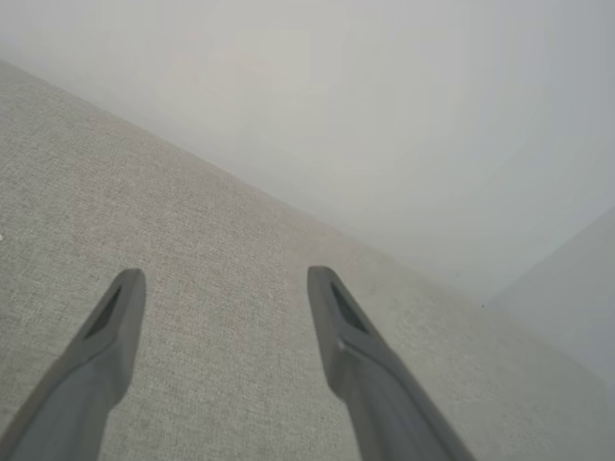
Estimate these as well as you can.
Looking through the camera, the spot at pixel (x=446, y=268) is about 28.5 in away.
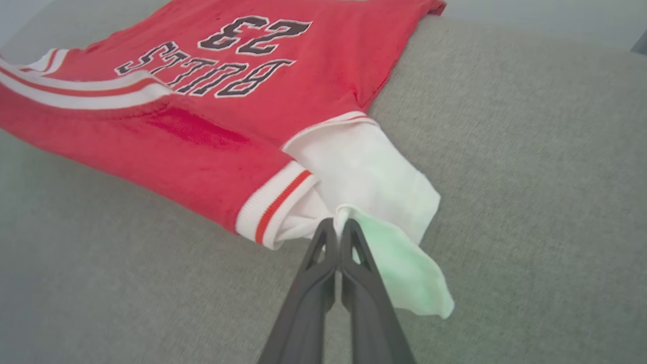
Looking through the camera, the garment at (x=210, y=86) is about 9.5 in away.
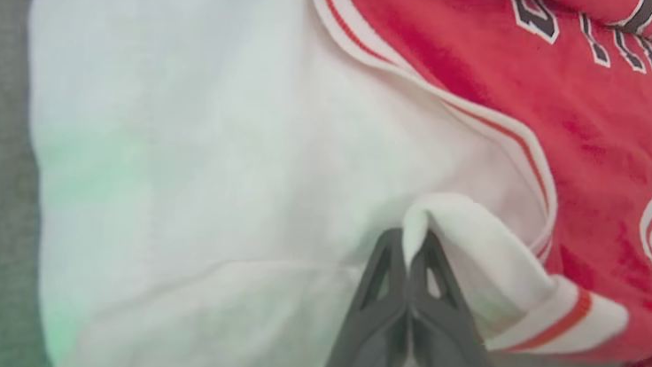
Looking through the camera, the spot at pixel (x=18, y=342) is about 3.7 in away.
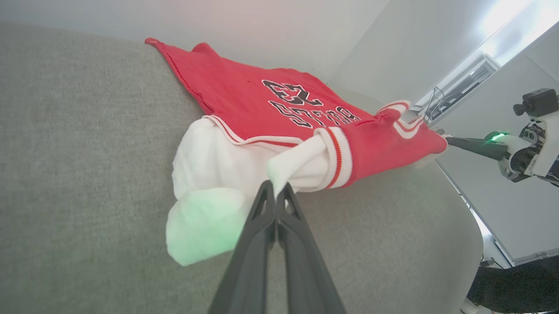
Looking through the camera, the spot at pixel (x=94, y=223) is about 5.8 in away.
